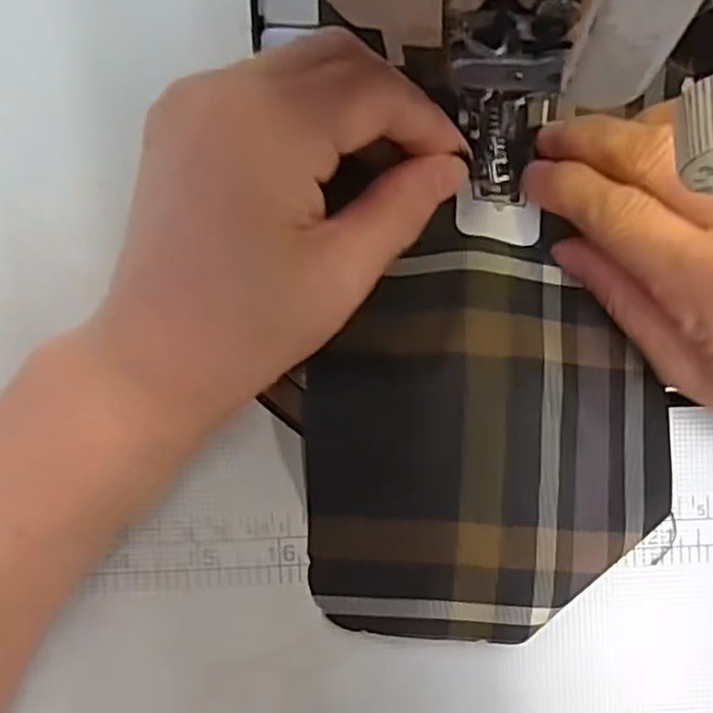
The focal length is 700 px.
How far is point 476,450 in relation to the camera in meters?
0.223

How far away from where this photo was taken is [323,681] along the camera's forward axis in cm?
21.7

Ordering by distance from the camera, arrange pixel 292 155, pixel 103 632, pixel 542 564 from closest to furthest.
pixel 292 155 < pixel 542 564 < pixel 103 632

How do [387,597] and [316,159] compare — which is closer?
[316,159]

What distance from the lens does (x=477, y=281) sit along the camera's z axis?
231mm

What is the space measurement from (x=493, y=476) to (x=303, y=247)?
8.8cm

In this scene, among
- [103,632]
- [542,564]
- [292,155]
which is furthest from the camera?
[103,632]

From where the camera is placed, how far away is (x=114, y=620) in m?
0.230

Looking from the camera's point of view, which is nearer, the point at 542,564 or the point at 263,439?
the point at 542,564

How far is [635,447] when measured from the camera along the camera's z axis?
217mm

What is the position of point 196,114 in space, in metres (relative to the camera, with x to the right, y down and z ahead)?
(-0.032, -0.050, 0.180)

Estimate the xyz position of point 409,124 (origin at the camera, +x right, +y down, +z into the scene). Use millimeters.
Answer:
(16, -59, 205)

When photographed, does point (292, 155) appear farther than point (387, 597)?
No

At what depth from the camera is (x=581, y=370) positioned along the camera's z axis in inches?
8.80

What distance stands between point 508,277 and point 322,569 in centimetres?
11.2

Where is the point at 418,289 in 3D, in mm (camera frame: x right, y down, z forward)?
(21, -19, 230)

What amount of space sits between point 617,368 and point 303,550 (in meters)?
0.119

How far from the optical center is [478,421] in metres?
0.224

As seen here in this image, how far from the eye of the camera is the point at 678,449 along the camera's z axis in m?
0.216

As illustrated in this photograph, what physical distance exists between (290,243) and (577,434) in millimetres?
103

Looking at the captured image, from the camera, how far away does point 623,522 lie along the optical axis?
0.209m

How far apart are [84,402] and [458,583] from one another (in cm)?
11.4

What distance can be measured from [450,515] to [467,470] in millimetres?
16
